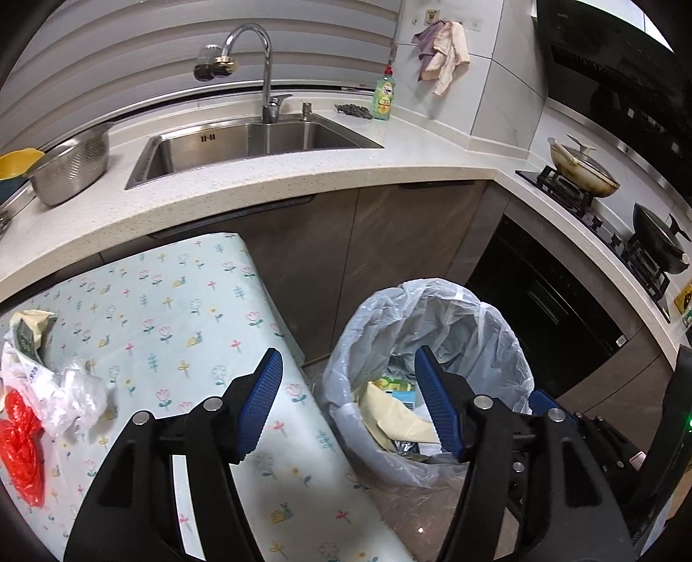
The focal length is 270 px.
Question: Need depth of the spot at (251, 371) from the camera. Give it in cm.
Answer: roughly 23.9 cm

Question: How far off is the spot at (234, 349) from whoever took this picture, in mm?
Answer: roughly 252 mm

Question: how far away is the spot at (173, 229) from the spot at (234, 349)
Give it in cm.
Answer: roughly 23.7 cm

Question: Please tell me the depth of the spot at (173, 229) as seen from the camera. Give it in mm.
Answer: roughly 348 mm

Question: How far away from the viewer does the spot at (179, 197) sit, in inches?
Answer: roughly 12.8 in

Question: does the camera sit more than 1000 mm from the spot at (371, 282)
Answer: no

